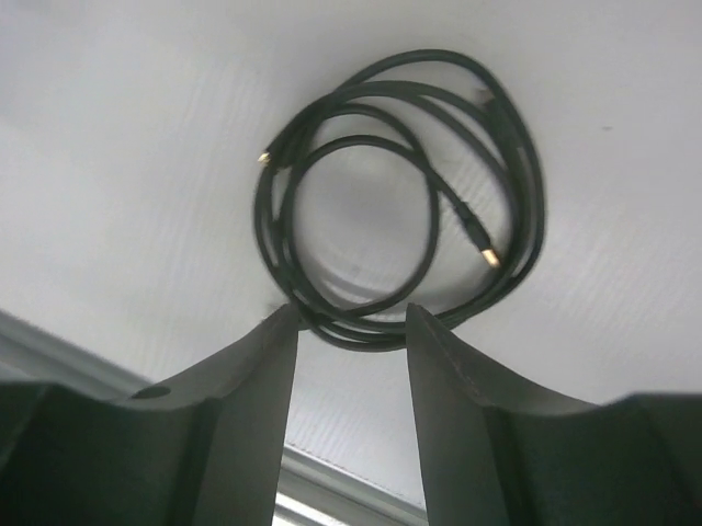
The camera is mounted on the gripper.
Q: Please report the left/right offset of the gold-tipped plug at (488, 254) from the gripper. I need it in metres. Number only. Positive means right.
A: 0.075
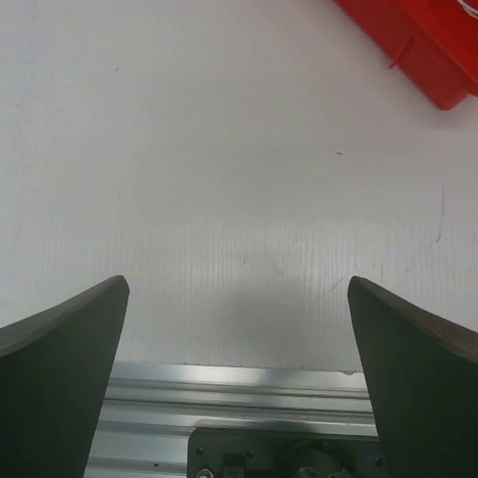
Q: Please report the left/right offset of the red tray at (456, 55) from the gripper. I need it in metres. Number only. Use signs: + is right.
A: 0.145
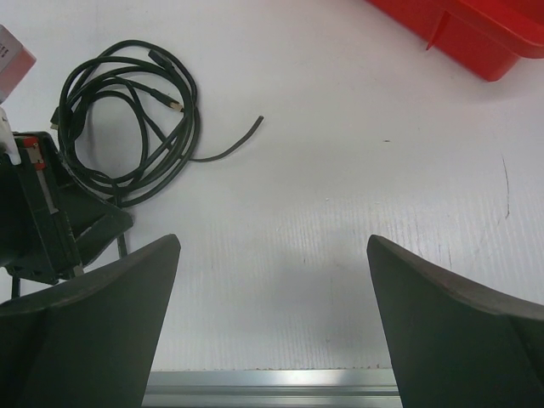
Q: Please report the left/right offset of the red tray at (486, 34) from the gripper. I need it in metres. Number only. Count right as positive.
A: 0.143
